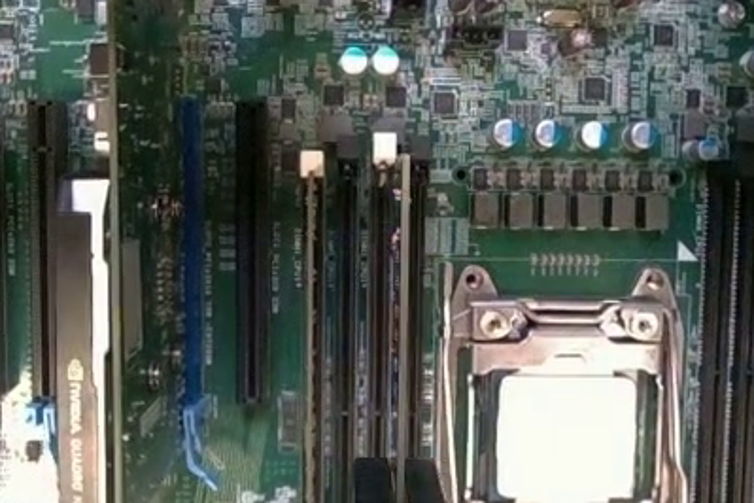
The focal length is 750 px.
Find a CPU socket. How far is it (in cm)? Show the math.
Pixel: (560, 386)
Endpoints: (437, 411), (679, 411)
Span in pixels = 679 - 437 = 242 px
Physical span ≈ 7.6 cm
Depth = focal length * physical span / span in pixels = 750 * 7.6 / 242 = 23.6 cm
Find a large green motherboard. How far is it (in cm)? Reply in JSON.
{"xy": [291, 260], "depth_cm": 22.8}
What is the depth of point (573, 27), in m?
0.225
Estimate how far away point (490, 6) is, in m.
0.218
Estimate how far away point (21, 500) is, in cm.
23.3
